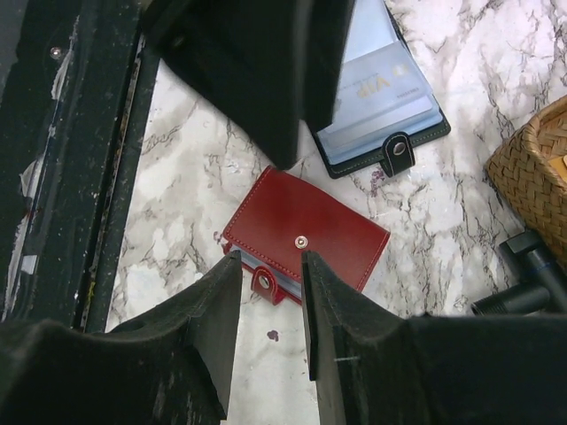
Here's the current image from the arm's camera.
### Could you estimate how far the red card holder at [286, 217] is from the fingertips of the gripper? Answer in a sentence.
The gap is 10 cm.

